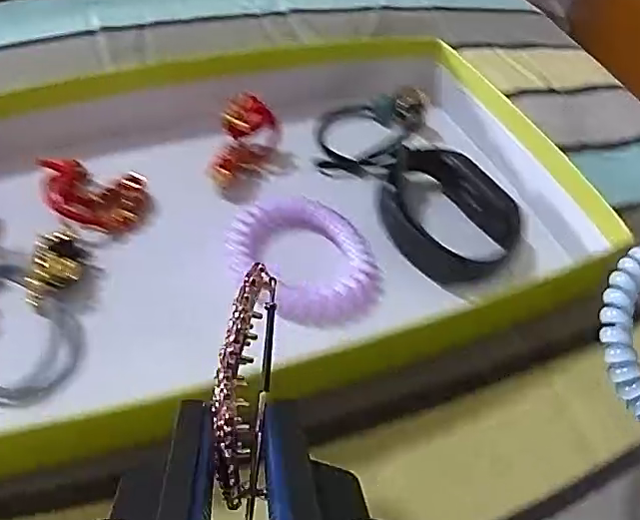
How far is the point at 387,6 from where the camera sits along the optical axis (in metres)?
0.393

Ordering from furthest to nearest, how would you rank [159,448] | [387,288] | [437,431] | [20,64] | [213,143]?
[20,64] > [213,143] > [387,288] > [437,431] > [159,448]

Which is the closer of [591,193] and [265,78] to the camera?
[591,193]

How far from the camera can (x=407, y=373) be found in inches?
8.14

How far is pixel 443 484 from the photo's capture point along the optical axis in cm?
18.2

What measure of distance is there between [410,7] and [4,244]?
1.028ft

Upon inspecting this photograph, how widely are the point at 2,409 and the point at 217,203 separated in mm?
116

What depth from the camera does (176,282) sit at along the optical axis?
0.212m

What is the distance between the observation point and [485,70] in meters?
0.357

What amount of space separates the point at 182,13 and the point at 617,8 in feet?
3.795

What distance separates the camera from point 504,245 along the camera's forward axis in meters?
0.245

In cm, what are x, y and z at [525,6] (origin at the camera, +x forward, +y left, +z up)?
(45.0, -17.2, 20.3)

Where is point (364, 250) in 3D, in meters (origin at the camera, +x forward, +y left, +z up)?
(0.232, -0.017, 0.004)

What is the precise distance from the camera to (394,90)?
1.019ft

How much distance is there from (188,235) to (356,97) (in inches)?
4.98

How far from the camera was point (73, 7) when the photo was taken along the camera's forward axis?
332 mm

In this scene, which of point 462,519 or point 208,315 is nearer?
point 462,519

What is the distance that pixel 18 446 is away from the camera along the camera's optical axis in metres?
0.140

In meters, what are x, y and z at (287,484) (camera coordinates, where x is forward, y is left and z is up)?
(0.092, 0.005, -0.035)

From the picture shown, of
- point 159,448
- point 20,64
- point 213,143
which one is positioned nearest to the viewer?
point 159,448

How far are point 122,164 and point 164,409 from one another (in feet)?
0.425

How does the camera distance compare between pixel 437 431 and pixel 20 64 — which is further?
pixel 20 64

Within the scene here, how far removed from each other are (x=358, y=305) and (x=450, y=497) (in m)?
0.075
